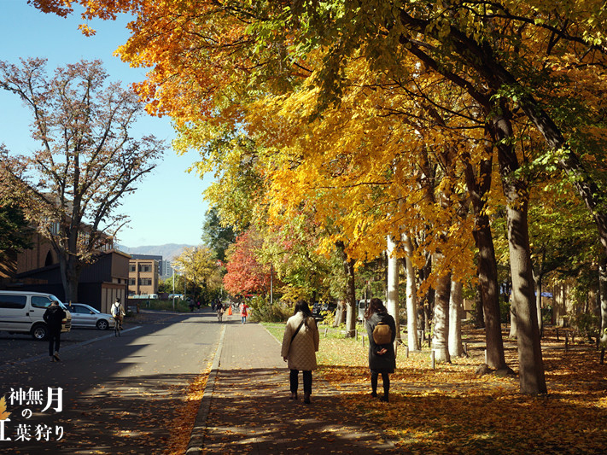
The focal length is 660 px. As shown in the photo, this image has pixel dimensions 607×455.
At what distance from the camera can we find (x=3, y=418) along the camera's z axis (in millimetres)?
9700

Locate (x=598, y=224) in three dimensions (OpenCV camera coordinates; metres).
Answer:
(4.16, -0.04, 9.35)

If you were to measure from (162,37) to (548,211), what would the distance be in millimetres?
13373

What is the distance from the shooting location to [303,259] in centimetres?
3750

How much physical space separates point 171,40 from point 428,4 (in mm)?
4897

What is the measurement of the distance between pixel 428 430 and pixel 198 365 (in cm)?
1095

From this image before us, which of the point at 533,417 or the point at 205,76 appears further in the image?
the point at 205,76

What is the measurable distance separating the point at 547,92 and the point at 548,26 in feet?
3.60

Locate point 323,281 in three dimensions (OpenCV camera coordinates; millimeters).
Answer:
(1179, 3101, 38053)

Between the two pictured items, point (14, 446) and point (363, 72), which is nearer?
point (14, 446)

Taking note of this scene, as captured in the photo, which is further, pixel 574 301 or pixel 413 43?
pixel 574 301

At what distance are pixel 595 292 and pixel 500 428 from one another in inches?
1101

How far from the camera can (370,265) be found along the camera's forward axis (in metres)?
35.3

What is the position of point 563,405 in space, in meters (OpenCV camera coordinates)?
(4.23, 2.90, 10.78)

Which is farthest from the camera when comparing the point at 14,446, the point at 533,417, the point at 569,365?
the point at 569,365

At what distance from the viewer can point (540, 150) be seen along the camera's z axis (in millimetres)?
12144

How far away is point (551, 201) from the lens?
16.4m

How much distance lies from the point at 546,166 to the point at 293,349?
5044 millimetres

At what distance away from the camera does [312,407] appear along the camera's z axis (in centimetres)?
1068

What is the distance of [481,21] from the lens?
1113cm

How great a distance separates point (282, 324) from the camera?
4679 cm

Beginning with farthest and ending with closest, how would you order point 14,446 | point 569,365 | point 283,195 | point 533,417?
point 569,365
point 283,195
point 533,417
point 14,446

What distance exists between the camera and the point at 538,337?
1181 centimetres
